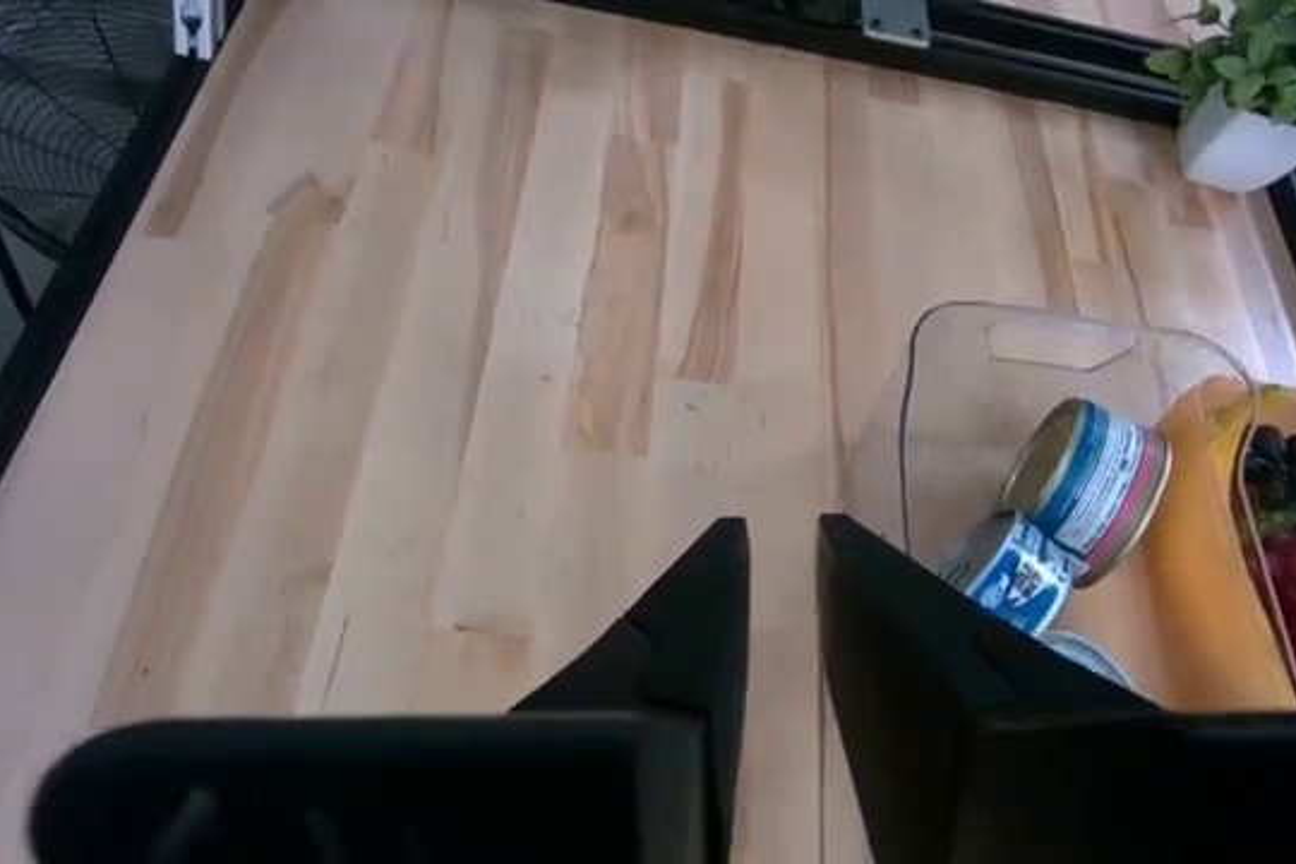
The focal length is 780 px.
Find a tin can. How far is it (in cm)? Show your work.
Position in the image: (1088, 478)
Opposite edges: (1025, 447), (1145, 527)
Apparent size = √((1145 − 1025)² + (527 − 447)²) = 144 px
Actual size ≈ 6.7 cm
Distance from the camera = focal length × actual size ÷ apparent size = 780 × 6.7 ÷ 144 = 36.3 cm
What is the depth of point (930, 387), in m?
0.446
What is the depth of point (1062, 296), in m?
0.497
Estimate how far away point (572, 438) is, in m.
0.389
